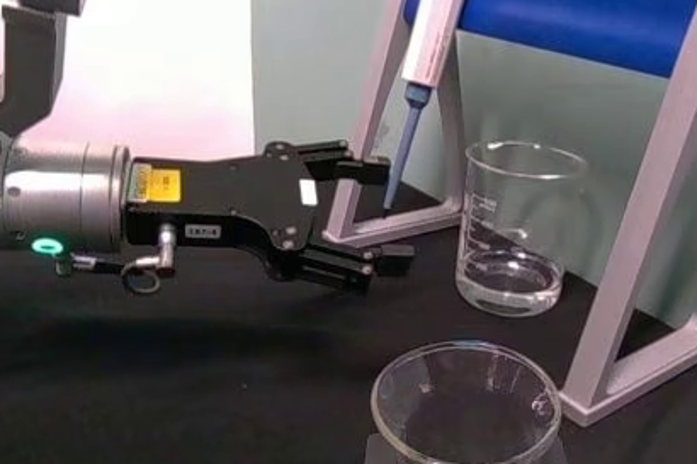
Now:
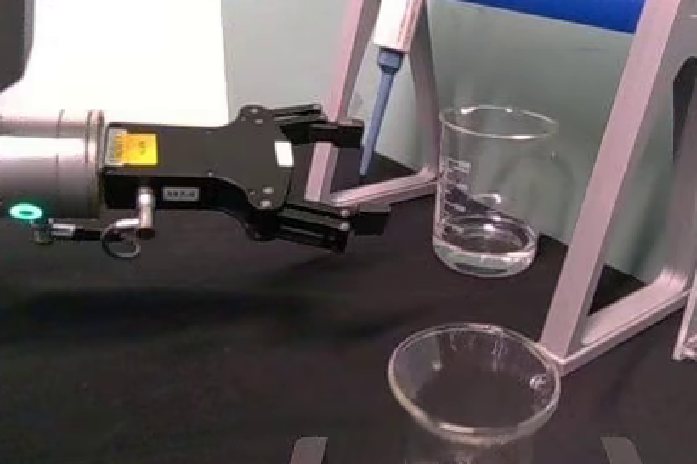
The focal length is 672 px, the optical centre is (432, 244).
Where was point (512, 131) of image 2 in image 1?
[540, 170]
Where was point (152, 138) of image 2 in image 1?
[176, 174]
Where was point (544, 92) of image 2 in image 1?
[574, 128]
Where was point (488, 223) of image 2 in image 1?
[513, 260]
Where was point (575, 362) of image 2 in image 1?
[600, 412]
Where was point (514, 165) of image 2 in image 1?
[540, 201]
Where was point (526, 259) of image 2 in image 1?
[550, 298]
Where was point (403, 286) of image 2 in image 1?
[424, 323]
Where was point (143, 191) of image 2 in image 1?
[165, 228]
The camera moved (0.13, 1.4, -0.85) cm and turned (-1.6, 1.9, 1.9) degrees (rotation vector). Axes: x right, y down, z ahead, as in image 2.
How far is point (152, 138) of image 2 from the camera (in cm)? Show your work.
Same point in image 1: (176, 174)
Lens distortion: small
With the camera's turn undone = (176, 174) rotated by (1.6, -1.9, -1.9) degrees = (147, 163)
Parallax in y = 163 - 138 = 25 px
Pixels from centre = 163 - 244 = -81 px
Depth = (focal length * move down - pixels from centre * move ahead) / parallax = (672 * 1.4 - (-81) * (-0.85)) / 25 = (940.8 - 68.85) / 25 = 871.95 / 25 = 34.9 cm
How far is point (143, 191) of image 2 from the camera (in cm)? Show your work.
Same point in image 1: (165, 228)
Lens distortion: small
With the camera's turn undone = (165, 228) rotated by (1.6, -1.9, -1.9) degrees = (138, 218)
Parallax in y = 218 - 191 = 27 px
Pixels from centre = 218 - 244 = -26 px
Depth = (focal length * move down - pixels from centre * move ahead) / parallax = (672 * 1.4 - (-26) * (-0.85)) / 27 = (940.8 - 22.1) / 27 = 918.7 / 27 = 34.0 cm
